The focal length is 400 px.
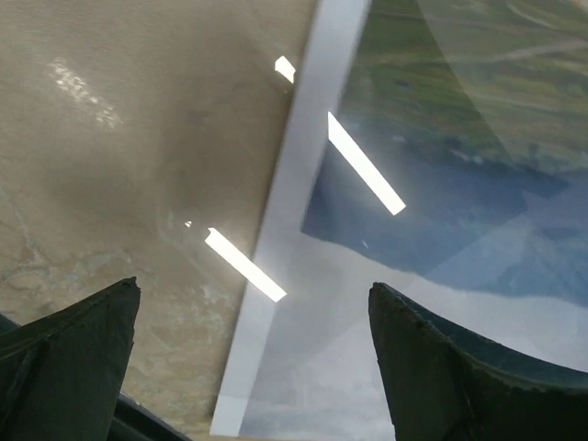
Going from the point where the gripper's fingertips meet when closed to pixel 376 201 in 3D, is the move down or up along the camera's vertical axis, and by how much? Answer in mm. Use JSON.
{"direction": "up", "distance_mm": 34}

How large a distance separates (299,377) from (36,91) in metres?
0.178

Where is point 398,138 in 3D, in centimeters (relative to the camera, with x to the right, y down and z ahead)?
(4.2, -3.3, 16.2)

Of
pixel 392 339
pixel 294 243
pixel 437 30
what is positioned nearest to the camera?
pixel 392 339

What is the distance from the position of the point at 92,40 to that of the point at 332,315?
154mm

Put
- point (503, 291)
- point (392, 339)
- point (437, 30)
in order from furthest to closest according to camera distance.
point (503, 291) → point (437, 30) → point (392, 339)

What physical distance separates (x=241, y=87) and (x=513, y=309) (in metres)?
0.178

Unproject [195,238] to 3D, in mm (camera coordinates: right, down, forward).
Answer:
(-43, 8, 170)

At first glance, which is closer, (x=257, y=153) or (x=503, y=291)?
(x=257, y=153)

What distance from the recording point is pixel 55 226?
0.160 m

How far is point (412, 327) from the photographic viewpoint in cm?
10.3

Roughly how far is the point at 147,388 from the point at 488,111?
0.209 meters

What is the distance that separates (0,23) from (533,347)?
28.8 centimetres

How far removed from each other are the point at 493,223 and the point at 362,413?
0.430ft

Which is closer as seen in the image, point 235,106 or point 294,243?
point 235,106

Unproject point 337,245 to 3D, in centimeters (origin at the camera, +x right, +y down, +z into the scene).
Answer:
(1.9, 1.1, 18.0)

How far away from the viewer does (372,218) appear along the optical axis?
6.93 inches

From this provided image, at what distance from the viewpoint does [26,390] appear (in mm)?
75

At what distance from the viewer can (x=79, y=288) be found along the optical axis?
174mm

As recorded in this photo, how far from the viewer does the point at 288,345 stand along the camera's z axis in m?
0.201

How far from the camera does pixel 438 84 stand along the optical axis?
0.154 metres

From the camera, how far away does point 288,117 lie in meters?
0.153

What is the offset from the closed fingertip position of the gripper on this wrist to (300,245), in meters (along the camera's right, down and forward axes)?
(0.018, -0.014, 0.030)

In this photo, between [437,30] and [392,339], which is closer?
[392,339]

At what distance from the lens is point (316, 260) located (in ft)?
0.595

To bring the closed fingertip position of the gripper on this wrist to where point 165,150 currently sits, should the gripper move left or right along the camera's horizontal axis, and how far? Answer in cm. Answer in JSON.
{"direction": "left", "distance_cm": 3.5}

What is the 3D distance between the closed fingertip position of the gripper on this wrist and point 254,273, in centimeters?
3.3
